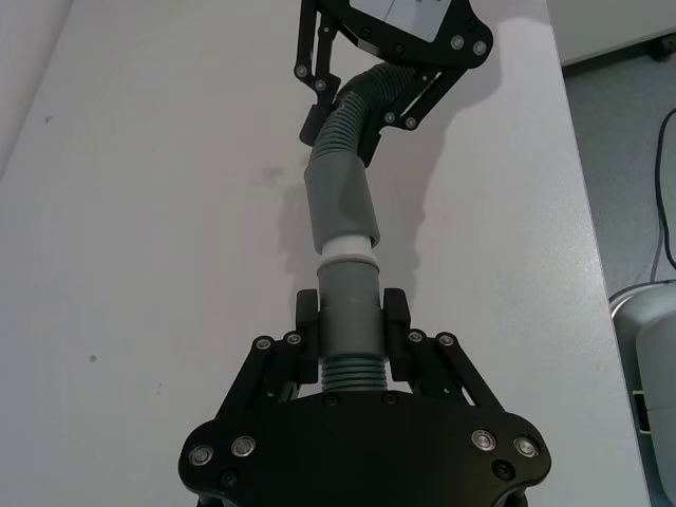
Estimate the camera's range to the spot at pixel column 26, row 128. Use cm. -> The depth is 41.6 cm.
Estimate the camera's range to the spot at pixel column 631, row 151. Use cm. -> The depth is 96.2 cm.
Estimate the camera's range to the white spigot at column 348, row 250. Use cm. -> The depth is 16.5 cm.
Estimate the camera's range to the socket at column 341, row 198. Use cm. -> The depth is 17.1 cm.
